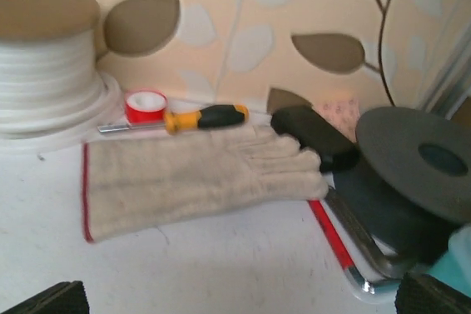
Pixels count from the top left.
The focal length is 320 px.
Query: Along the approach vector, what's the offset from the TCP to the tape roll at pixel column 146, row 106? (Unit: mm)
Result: 320 millimetres from the fingertips.
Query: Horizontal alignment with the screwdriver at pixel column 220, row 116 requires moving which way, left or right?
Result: Hmm, left.
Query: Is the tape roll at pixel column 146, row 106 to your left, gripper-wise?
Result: yes
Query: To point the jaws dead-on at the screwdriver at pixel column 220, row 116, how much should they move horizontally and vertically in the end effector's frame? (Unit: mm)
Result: You'd move 23 millimetres left and 34 millimetres down.
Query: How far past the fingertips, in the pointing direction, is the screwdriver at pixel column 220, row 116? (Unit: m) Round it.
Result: 0.32 metres in the pointing direction.
